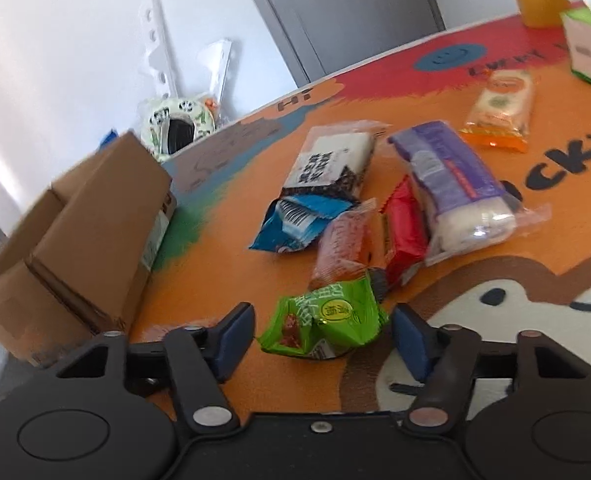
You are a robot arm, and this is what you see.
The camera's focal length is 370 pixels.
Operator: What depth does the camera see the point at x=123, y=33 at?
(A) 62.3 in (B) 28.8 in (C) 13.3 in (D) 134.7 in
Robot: A
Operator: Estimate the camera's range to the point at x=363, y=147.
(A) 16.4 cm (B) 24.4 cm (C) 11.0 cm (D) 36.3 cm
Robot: B
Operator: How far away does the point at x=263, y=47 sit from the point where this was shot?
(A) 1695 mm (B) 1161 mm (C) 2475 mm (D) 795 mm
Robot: A
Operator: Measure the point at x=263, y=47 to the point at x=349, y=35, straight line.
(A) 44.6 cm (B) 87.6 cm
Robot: A
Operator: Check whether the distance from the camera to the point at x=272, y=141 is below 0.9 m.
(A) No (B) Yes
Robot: B
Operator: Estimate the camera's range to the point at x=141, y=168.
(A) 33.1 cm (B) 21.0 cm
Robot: A
